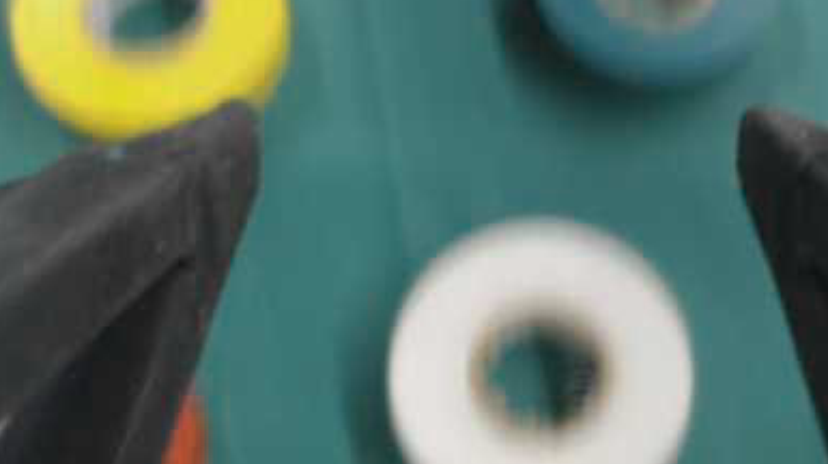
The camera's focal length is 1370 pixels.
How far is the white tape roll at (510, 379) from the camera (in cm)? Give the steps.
True size ≈ 7.6 cm
Endpoints: (390, 379), (691, 379)
Apparent size = 691 − 390 = 301 px
Depth = focal length × true size / apparent size = 1370 × 7.6 / 301 = 34.6 cm
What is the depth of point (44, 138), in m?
0.388
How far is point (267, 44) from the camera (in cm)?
38.2
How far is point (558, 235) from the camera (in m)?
0.362
